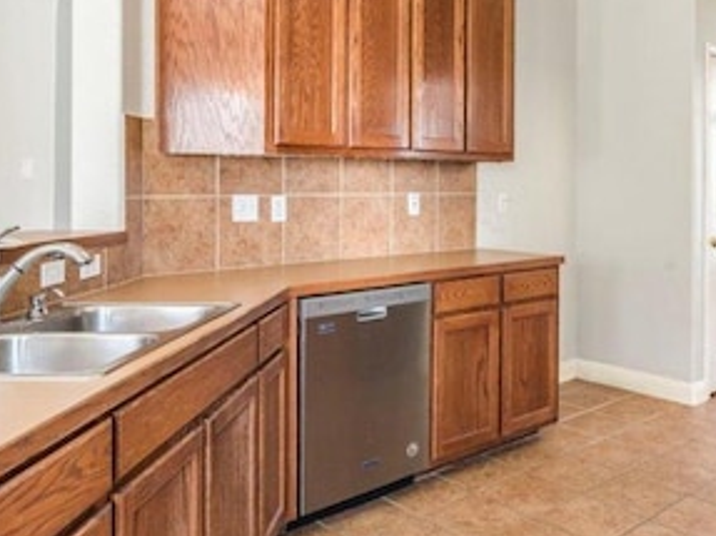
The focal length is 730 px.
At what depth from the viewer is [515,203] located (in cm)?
432

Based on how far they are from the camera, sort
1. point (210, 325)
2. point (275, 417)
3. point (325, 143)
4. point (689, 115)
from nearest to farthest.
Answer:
point (210, 325) < point (275, 417) < point (325, 143) < point (689, 115)

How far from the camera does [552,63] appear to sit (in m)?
4.41

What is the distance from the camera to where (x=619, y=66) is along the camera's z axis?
4.31m

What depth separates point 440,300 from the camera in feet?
10.3

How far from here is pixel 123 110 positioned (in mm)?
2813

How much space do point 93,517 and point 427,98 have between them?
245cm

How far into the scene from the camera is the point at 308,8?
9.73 ft

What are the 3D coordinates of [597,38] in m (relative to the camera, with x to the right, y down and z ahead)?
(1.55, -1.48, 4.42)

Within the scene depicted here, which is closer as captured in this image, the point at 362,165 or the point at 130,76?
the point at 130,76

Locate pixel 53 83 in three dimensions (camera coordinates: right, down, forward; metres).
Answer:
(-1.69, -1.06, 4.33)

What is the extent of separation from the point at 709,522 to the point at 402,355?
1.35m

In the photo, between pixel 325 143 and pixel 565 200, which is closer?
pixel 325 143

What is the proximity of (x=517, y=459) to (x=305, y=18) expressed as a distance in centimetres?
221

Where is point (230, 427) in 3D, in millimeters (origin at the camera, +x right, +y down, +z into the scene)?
(-336, 433, 2157)

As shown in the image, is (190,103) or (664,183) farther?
(664,183)

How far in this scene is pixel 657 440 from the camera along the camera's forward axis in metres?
3.62

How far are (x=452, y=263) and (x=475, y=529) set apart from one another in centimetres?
116

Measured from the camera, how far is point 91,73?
2812 mm

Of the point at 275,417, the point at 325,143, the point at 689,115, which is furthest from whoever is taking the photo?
the point at 689,115

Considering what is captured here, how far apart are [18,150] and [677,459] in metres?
4.24

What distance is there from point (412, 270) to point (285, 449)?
35.1 inches

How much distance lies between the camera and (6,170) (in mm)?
5098
